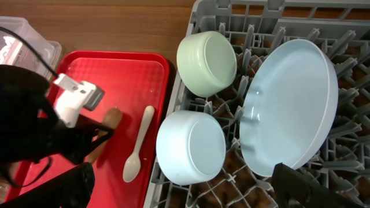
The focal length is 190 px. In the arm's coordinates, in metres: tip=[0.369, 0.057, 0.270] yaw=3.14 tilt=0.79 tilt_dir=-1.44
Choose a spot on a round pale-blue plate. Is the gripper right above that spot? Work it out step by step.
Round pale-blue plate: at (289, 98)
Going straight down, the gripper lands at: (200, 171)
Error right in the picture ≈ 0.132 m
Error up in the picture ≈ 0.101 m
Picture right, in the arm's axes = (cos(yaw), sin(yaw)) = (cos(3.14), sin(3.14)) = (-1.000, 0.002)
Picture up, in the arm's axes = (-sin(yaw), cos(yaw)) = (-0.002, -1.000)
Move = error right * picture right + error up * picture up = 0.132 * (-1.000, 0.002) + 0.101 * (-0.002, -1.000) = (-0.132, -0.101) m
Target = tip + move = (0.369, 0.057) + (-0.132, -0.101) = (0.237, -0.044) m
Length of the move = sqrt((-0.132)^2 + (-0.101)^2) = 0.166 m
Lined up (within 0.02 m)? 0.166 >= 0.02, so no
